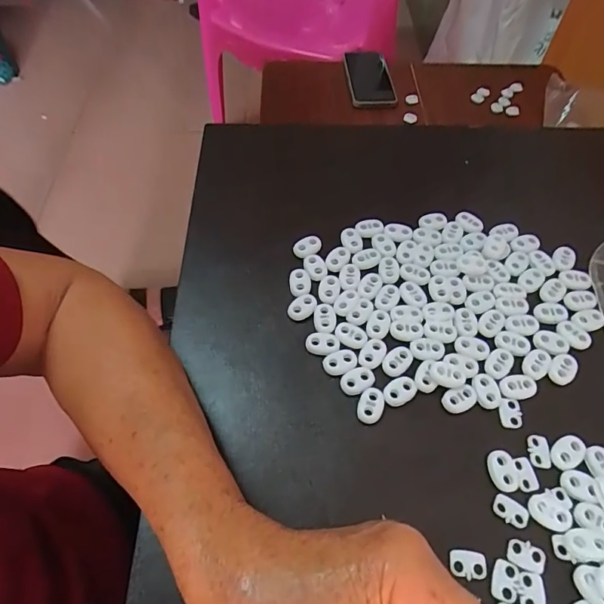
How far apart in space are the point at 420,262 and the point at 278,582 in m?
0.24

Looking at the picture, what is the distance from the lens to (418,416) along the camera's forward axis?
0.28 meters

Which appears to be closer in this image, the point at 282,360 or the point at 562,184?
the point at 282,360

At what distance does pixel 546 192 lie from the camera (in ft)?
1.48

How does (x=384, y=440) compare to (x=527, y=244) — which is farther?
(x=527, y=244)

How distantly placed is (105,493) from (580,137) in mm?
578

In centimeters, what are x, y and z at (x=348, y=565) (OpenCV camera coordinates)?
(1.6, 9.1, 15.4)

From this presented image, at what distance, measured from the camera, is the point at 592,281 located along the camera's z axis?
32.7 cm

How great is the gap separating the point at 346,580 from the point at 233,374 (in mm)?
156

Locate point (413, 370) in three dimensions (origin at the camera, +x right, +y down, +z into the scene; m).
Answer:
(0.072, 0.044, 0.289)

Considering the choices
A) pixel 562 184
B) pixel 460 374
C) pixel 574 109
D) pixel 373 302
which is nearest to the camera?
pixel 460 374

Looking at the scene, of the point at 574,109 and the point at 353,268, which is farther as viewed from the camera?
the point at 574,109

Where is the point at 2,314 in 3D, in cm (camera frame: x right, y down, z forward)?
(-15.6, 0.6, 23.1)

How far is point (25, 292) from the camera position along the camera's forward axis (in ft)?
0.83

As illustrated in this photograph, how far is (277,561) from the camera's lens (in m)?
0.16

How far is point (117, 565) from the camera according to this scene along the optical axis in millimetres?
371

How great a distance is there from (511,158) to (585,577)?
356mm

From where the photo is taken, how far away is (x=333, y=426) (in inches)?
10.78

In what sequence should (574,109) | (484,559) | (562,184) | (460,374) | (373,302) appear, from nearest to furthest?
(484,559)
(460,374)
(373,302)
(562,184)
(574,109)

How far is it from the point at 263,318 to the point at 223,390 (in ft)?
0.18

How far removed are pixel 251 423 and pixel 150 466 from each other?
0.09 meters

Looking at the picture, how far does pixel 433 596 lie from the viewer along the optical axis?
148 millimetres

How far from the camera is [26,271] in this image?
25.5cm
